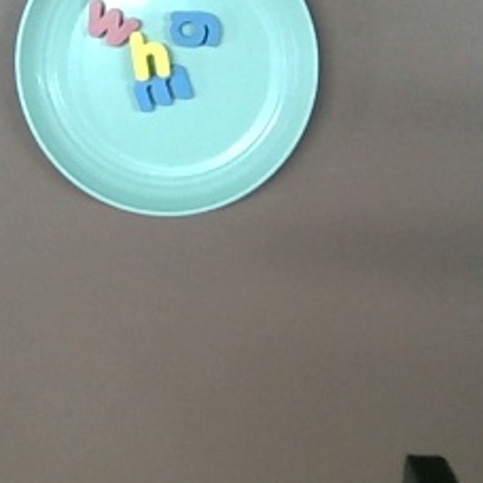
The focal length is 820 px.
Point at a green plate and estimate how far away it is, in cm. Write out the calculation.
Position in the image: (166, 166)
Edges: (15, 63), (318, 63)
Size in pixels = 318 − 15 = 303 px
Real size ≈ 20.0 cm
Distance from the camera = focal length × real size ÷ size in pixels = 820 × 20.0 ÷ 303 = 54.1 cm
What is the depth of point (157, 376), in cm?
61.6
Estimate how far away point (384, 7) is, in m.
0.557
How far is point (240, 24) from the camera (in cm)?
55.2
